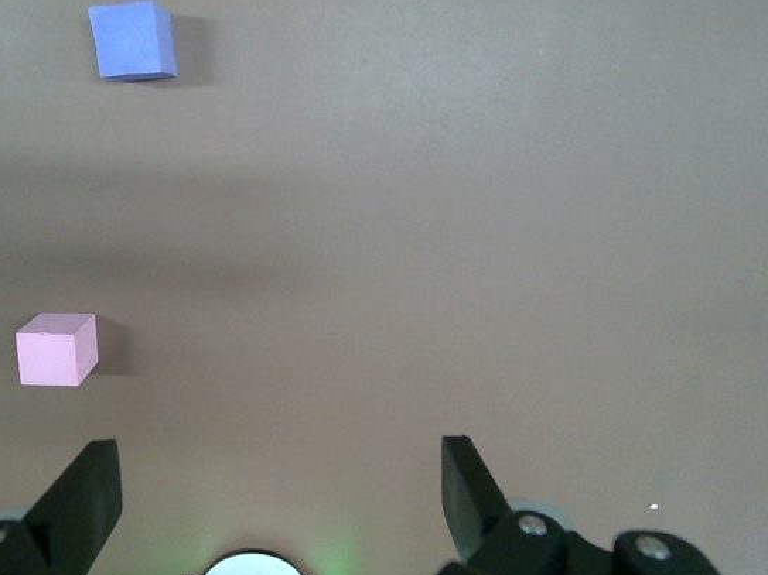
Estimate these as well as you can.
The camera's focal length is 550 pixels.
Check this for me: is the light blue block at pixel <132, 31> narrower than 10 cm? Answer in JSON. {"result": true}
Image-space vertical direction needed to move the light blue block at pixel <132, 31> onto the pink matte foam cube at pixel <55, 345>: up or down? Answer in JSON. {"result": "down"}
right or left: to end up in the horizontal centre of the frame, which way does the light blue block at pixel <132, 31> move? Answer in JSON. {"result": "right"}
